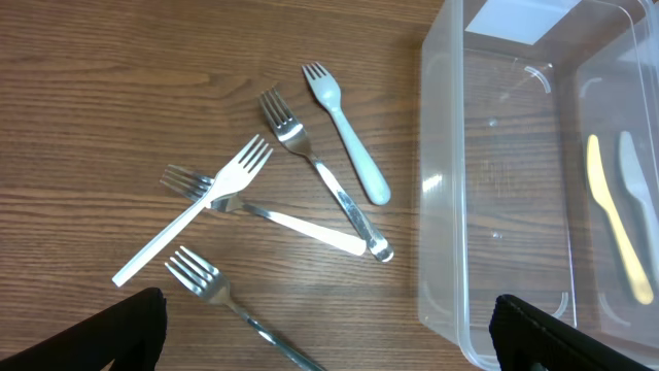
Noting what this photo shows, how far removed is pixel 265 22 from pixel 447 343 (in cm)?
36.0

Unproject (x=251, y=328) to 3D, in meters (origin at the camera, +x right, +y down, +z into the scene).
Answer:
(-0.066, 0.118, 0.278)

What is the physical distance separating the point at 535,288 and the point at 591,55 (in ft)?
0.832

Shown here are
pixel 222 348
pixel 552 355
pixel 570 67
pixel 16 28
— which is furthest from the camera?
pixel 570 67

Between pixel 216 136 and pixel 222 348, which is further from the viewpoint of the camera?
pixel 216 136

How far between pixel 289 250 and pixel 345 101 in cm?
15.8

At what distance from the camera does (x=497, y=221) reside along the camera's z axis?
1.092 ft

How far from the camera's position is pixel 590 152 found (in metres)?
0.359

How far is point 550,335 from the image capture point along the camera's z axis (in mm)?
71

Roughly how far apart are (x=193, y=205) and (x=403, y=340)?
219 millimetres

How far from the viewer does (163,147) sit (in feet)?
0.990

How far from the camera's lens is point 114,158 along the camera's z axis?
0.293 meters

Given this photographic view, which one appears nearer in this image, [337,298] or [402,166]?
[337,298]

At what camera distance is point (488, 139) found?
35.3 cm

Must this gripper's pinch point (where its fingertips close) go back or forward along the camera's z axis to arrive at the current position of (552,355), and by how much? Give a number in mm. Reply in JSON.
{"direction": "back", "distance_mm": 25}

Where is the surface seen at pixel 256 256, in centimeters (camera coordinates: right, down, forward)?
(-6.4, 6.1, 29.2)

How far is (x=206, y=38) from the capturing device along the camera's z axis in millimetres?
333

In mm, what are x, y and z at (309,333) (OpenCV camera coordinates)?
(-18, 125, 284)

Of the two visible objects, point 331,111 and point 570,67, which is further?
point 570,67

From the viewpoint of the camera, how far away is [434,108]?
298mm

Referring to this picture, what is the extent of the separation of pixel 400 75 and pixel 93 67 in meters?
0.299

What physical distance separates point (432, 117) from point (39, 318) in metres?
0.360

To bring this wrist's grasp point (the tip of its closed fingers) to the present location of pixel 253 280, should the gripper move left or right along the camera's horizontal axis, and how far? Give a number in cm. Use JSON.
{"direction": "left", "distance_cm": 6.5}

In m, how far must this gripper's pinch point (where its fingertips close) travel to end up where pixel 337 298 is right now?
0.209

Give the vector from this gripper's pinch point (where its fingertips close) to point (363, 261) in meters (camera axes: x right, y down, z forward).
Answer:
(0.031, 0.034, 0.209)

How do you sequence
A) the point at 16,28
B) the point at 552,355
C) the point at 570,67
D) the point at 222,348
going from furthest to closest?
the point at 570,67, the point at 16,28, the point at 222,348, the point at 552,355

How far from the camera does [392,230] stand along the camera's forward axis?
0.315m
